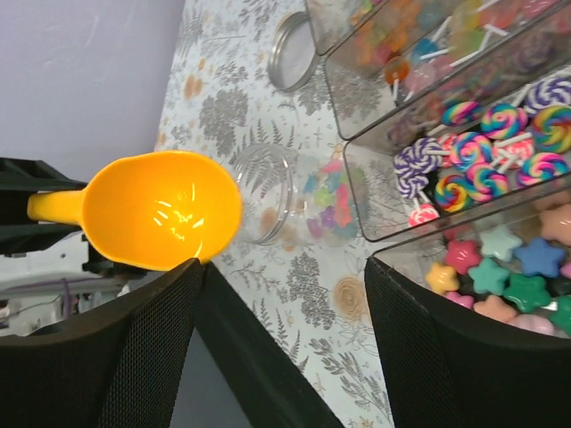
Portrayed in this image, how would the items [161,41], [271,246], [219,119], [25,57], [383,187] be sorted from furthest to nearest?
[161,41] → [25,57] → [219,119] → [271,246] → [383,187]

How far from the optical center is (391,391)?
0.11 metres

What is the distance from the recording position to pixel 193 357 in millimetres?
572

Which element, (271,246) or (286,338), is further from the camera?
(271,246)

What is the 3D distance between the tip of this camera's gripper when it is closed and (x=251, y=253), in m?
0.31

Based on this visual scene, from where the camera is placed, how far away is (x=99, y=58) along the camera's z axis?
68.9 cm

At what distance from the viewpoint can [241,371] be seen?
46.1cm

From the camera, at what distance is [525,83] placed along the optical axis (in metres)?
0.22

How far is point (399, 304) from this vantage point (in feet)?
0.34

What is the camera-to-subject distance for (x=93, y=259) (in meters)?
0.52

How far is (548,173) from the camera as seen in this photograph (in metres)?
0.20

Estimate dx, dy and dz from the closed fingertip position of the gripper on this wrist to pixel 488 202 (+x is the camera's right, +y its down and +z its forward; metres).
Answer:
(0.108, -0.027, 0.034)

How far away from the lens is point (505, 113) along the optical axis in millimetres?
224

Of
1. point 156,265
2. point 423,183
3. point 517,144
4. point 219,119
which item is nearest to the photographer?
point 156,265

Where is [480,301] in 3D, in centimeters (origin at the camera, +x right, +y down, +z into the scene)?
(12.7, 5.5, 22.8)

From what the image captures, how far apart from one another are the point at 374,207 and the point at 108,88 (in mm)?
678

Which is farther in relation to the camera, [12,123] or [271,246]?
[12,123]

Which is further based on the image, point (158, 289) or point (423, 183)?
point (423, 183)

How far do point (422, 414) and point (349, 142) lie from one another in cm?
20.3

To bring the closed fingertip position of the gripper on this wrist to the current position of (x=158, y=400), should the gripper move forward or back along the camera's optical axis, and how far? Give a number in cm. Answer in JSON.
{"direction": "back", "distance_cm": 5.1}

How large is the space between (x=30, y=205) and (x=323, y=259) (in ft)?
0.84

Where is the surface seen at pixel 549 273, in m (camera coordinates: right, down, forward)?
(0.148, 0.031, 0.195)

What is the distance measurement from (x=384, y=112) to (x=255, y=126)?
20.5 centimetres

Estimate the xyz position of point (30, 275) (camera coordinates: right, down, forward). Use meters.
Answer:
(-0.377, 0.084, 0.512)

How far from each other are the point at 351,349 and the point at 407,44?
270 millimetres

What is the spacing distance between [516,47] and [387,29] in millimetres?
108

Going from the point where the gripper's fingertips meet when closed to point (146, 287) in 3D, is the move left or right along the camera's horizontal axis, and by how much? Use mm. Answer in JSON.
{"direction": "left", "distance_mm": 41}
